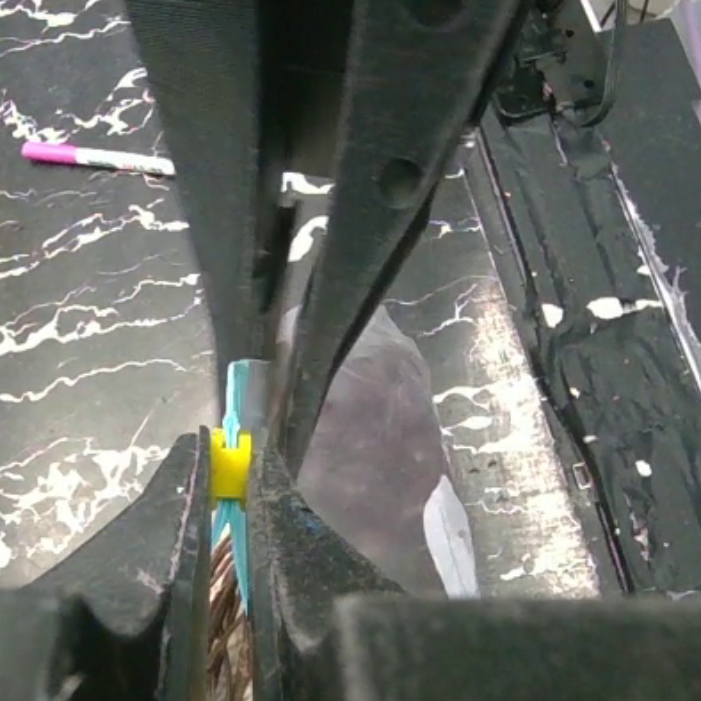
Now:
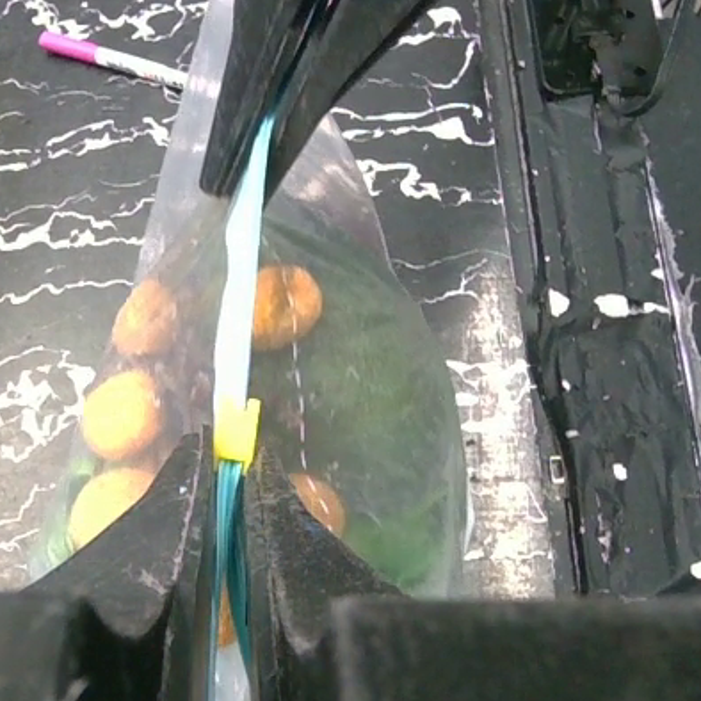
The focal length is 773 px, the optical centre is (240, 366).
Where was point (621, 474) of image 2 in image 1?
[646, 469]
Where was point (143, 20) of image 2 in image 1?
[115, 116]
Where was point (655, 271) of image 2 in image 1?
[641, 268]
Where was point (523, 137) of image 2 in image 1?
[491, 164]
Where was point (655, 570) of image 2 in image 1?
[698, 560]
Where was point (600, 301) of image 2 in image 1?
[593, 306]
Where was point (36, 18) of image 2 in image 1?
[16, 131]
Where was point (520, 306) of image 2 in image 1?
[516, 324]
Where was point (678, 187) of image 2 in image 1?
[647, 185]
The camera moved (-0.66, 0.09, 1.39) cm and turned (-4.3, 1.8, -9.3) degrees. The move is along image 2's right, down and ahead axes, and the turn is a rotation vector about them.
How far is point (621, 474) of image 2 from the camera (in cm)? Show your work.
Match in image 1: (646, 469)
Lens distortion: small
Without the rotation = (646, 469) rotated by (4.3, -1.8, 9.3) degrees = (595, 470)
Parallax in x = 595 - 621 = -26 px
Pixels from centre = 595 - 240 = 355 px
Depth = (focal length * move right - pixels from centre * move ahead) / parallax = (773 * (-0.66) - 355 * 1.39) / (-26) = (-510.18 - 493.45) / (-26) = -1003.63 / (-26) = 38.6 cm
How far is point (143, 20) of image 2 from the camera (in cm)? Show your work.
Match in image 1: (115, 116)
Lens distortion: small
Without the rotation = (115, 116) rotated by (4.3, -1.8, 9.3) degrees = (134, 29)
Parallax in x = 134 - 143 = -9 px, too small to triangulate
Estimated depth: about 50.2 cm
